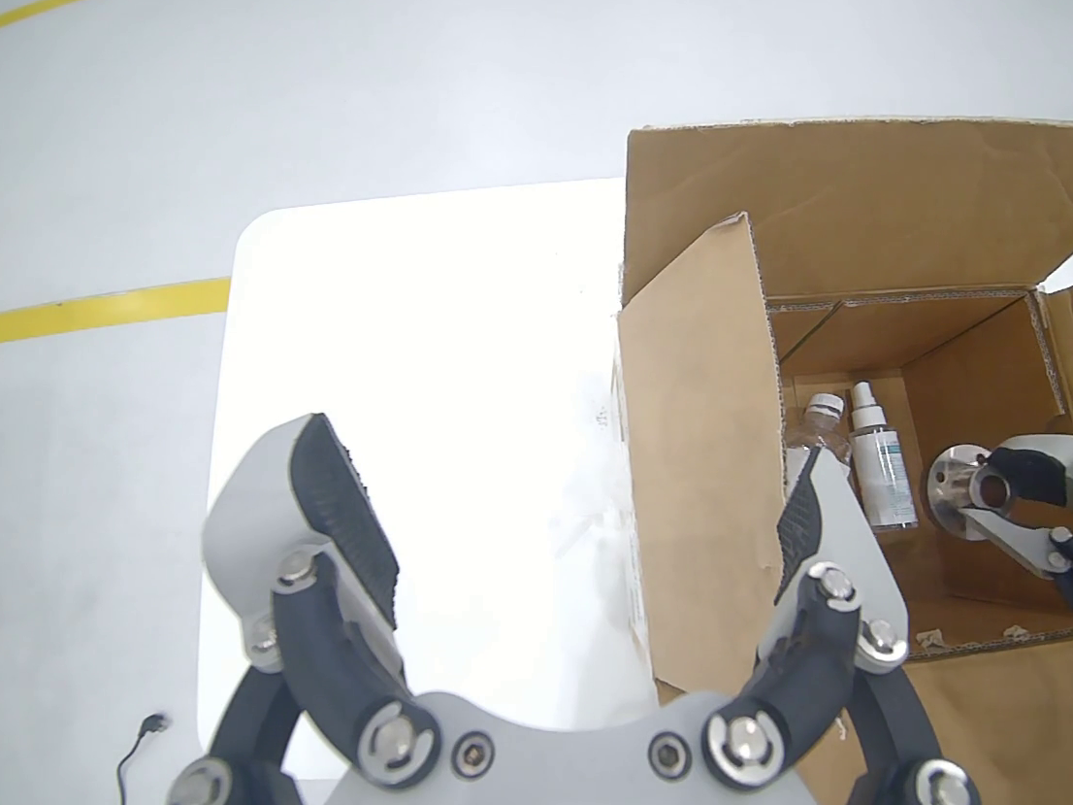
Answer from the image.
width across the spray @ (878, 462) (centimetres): 4
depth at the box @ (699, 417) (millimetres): 232
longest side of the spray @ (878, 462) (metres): 0.13
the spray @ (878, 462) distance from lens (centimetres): 41
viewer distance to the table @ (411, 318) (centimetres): 49
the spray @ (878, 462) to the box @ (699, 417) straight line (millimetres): 279
